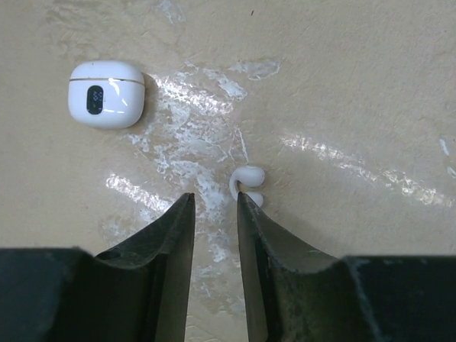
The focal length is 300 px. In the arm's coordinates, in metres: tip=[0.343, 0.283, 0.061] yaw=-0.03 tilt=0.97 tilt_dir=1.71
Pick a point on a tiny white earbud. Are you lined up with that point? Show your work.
Tiny white earbud: pixel (250, 175)
Going straight down, the gripper lands at: (233, 196)
Error right in the picture ~ 0.013 m
Error up in the picture ~ 0.013 m
Picture right, in the arm's axes = (cos(yaw), sin(yaw)) = (cos(-0.03), sin(-0.03)) = (1.000, -0.030)
Picture up, in the arm's axes = (-sin(yaw), cos(yaw)) = (0.030, 1.000)
Move = error right * picture right + error up * picture up = 0.013 * (1.000, -0.030) + 0.013 * (0.030, 1.000) = (0.013, 0.013) m
Goal = tip + move = (0.343, 0.283) + (0.013, 0.013) = (0.356, 0.296) m
Length of the move = sqrt(0.013**2 + 0.013**2) = 0.018 m
Lined up (within 0.02 m)? 0.018 < 0.02, so yes
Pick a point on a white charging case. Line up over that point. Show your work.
White charging case: pixel (107, 89)
Going straight down, the gripper lands at: (233, 196)
Error right in the picture ~ -0.076 m
Error up in the picture ~ 0.069 m
Picture right, in the arm's axes = (cos(yaw), sin(yaw)) = (cos(-0.03), sin(-0.03)) = (1.000, -0.030)
Picture up, in the arm's axes = (-sin(yaw), cos(yaw)) = (0.030, 1.000)
Move = error right * picture right + error up * picture up = -0.076 * (1.000, -0.030) + 0.069 * (0.030, 1.000) = (-0.074, 0.071) m
Goal = tip + move = (0.343, 0.283) + (-0.074, 0.071) = (0.269, 0.354) m
Length of the move = sqrt((-0.074)**2 + 0.071**2) = 0.103 m
Lined up to begin with (within 0.02 m)? 0.103 >= 0.02, so no
